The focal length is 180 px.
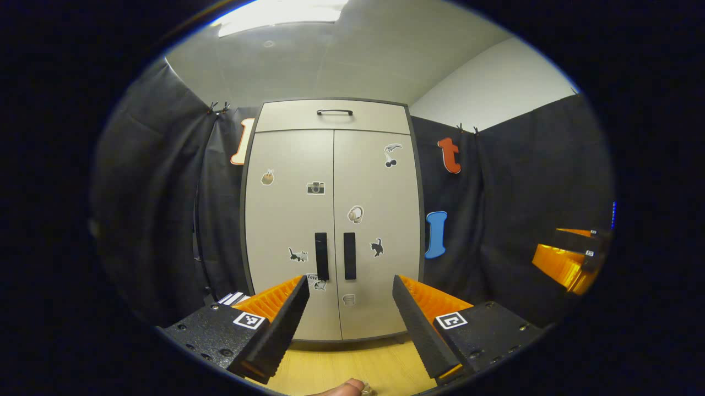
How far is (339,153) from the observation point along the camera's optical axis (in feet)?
1.621

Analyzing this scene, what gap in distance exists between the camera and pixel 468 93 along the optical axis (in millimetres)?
1341

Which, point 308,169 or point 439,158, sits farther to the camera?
point 439,158

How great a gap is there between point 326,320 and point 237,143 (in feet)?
3.412

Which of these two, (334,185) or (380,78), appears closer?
(334,185)

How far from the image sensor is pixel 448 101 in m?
1.675

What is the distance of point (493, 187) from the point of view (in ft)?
2.752

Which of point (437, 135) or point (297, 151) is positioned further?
point (437, 135)

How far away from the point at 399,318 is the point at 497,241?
0.783 meters

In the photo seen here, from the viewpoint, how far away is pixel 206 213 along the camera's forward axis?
698mm

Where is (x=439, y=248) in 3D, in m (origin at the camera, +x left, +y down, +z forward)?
(-0.470, 0.293, 0.827)

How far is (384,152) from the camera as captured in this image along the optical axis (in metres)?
0.516

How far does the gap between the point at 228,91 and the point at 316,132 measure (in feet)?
8.264

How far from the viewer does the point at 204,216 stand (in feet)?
2.259

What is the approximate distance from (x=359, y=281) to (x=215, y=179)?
912 mm

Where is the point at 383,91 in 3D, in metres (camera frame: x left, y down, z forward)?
(-0.458, -1.789, 2.053)

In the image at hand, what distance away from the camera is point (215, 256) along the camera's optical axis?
0.683m

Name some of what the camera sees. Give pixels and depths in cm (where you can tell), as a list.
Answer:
- wooden table (352, 366)
- cabinet (332, 220): 46.0 cm
